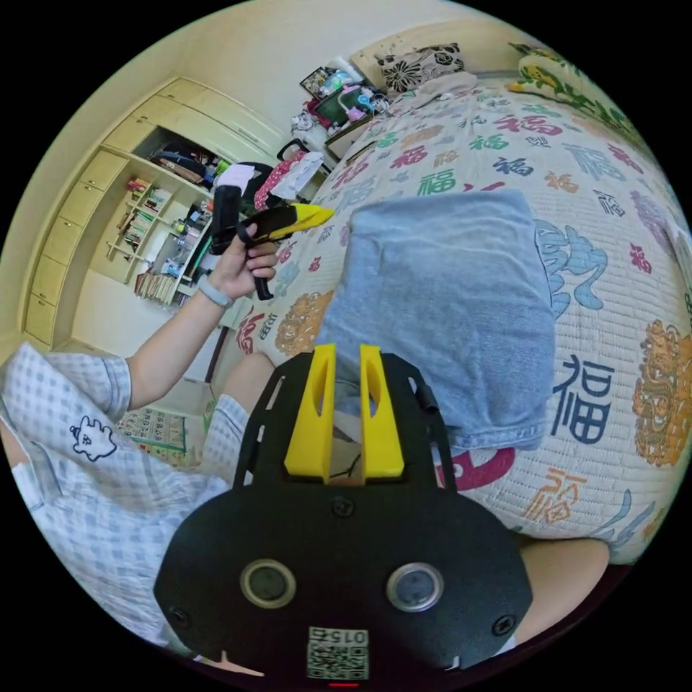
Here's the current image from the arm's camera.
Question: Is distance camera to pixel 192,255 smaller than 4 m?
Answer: Yes.

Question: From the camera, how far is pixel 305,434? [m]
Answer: I'd estimate 0.070 m.

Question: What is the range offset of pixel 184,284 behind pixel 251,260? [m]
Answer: Looks like 1.861 m.

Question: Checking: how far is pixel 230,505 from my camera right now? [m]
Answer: Around 0.042 m.

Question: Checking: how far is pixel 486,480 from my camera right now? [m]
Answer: About 0.197 m from the camera.

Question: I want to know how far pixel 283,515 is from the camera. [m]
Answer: Close to 0.042 m.

